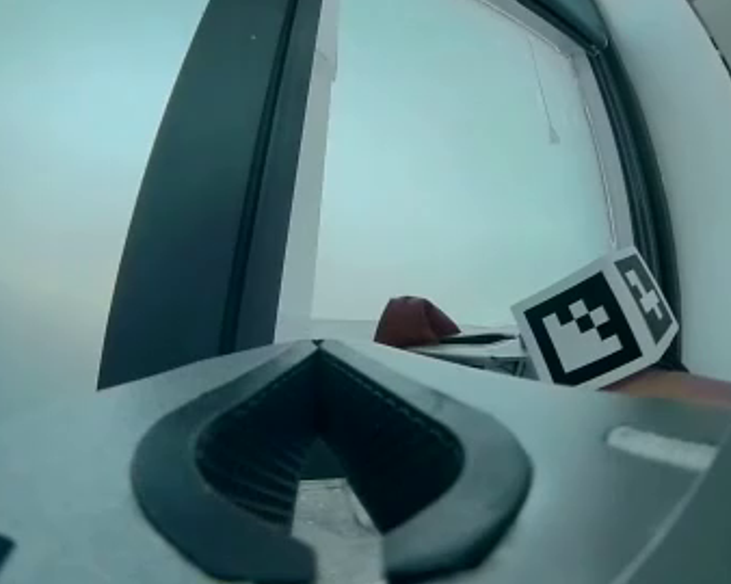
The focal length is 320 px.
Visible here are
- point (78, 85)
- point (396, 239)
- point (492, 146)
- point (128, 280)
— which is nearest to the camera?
point (128, 280)

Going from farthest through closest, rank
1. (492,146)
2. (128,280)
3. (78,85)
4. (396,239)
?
(492,146), (396,239), (78,85), (128,280)

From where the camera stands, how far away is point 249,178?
0.744 feet

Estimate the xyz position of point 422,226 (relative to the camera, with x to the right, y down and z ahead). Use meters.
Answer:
(0.078, -0.085, 0.435)

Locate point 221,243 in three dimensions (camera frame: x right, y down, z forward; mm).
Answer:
(-101, -31, 215)

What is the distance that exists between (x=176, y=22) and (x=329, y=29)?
234 millimetres

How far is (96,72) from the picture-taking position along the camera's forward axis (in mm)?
213

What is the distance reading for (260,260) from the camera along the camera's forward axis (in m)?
0.26

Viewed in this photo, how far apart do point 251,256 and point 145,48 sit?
26.8 cm

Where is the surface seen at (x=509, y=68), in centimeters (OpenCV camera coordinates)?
(32.8, -44.6, 57.1)

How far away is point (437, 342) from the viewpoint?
1.017ft

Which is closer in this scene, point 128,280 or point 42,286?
point 128,280

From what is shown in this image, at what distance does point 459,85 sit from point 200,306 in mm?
543

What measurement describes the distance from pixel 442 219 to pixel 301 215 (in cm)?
20.4

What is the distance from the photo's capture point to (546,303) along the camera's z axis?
0.19m

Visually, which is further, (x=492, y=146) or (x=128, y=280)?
(x=492, y=146)

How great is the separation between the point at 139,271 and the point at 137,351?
5.4 cm

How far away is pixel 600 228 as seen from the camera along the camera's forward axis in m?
0.67

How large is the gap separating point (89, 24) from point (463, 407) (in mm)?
470

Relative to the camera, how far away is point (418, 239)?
432 mm

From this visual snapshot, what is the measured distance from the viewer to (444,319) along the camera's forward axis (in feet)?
1.07

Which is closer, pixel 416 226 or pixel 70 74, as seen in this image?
pixel 70 74

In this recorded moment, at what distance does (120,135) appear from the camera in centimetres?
23.2
